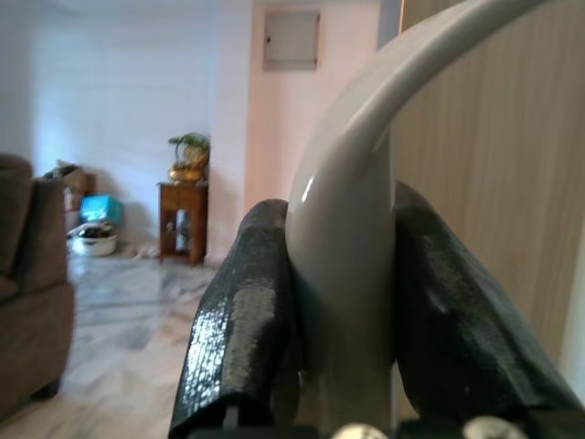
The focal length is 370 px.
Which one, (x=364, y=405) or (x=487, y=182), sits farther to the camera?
(x=487, y=182)

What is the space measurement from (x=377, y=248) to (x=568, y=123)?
3.314ft

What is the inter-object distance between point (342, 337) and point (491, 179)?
94.8cm

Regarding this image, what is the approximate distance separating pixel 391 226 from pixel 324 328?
23mm

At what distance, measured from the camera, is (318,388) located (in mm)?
74

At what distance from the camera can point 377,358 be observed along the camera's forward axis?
0.07 metres

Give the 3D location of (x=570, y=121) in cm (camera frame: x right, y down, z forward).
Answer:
(62.8, -21.1, 84.1)

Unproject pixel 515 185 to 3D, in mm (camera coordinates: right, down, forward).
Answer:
(526, -69, 880)

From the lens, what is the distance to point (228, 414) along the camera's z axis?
0.08m

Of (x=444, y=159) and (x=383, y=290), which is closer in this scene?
(x=383, y=290)

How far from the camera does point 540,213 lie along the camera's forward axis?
2.875 ft

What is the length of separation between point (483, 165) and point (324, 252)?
94.6 centimetres

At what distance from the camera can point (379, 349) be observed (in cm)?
7.0

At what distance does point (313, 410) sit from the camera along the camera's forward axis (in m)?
0.07

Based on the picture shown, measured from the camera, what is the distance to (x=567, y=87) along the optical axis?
0.83 meters

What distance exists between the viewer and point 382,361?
71mm

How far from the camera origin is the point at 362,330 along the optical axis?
0.07 meters

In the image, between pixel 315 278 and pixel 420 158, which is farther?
pixel 420 158

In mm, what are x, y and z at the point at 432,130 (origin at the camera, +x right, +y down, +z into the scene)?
(339, -206, 905)

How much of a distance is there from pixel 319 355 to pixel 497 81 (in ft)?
3.21
